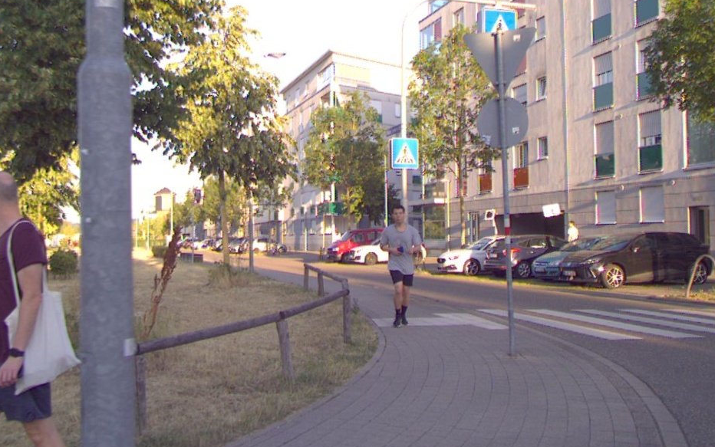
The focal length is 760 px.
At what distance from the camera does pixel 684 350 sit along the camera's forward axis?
9502 mm

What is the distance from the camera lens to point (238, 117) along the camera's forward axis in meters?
17.9

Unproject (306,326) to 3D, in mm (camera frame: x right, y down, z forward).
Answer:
(-787, 1486, 11481)

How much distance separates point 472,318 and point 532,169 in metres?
27.4

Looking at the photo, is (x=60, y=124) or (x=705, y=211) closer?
(x=60, y=124)

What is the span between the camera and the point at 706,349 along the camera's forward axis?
374 inches

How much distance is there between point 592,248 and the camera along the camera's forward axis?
22259 mm

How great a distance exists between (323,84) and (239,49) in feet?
192

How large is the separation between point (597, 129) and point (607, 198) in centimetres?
292

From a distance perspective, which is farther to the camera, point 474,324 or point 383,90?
point 383,90

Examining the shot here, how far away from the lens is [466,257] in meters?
28.9

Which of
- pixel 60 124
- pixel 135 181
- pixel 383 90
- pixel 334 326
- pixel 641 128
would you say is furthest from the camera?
pixel 383 90

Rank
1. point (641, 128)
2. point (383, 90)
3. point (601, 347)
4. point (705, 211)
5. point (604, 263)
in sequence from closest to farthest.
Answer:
point (601, 347)
point (604, 263)
point (705, 211)
point (641, 128)
point (383, 90)

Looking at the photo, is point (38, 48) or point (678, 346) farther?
point (678, 346)

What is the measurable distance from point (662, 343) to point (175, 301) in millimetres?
8614

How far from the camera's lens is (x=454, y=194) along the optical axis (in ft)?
154

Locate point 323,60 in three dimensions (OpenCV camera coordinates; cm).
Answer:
(-346, -1543, 7442)

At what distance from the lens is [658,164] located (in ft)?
99.8

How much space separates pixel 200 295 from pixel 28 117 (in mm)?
9295

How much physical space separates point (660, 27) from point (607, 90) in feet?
48.6

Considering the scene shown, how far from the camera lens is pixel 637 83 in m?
31.5

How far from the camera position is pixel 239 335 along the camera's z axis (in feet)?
34.5

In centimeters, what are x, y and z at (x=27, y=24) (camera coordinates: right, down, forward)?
(-324, -187, 713)
